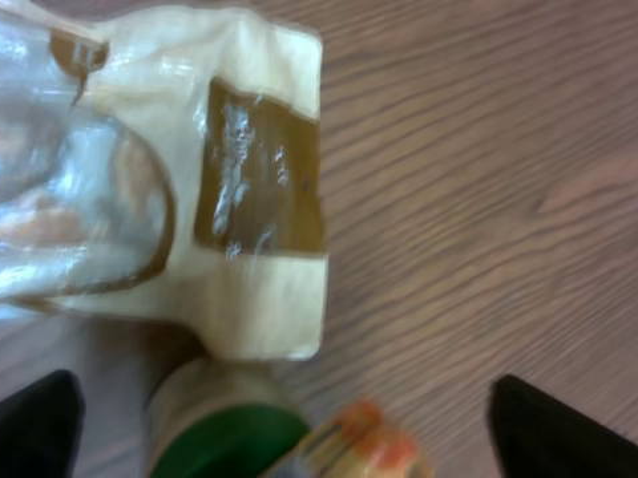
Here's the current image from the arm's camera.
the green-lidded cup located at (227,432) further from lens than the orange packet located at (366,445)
yes

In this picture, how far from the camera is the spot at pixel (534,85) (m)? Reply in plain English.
In this image, the depth of the spot at pixel (534,85) is roughly 0.269 meters.

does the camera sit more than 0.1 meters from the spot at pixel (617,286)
yes

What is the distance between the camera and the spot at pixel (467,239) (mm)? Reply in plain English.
The camera sees the spot at pixel (467,239) at a depth of 255 millimeters.

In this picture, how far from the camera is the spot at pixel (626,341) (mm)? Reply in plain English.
Measured from the camera, the spot at pixel (626,341) is 310 millimeters away.

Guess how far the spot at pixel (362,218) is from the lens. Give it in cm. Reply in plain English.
The spot at pixel (362,218) is at a depth of 23.0 centimeters.

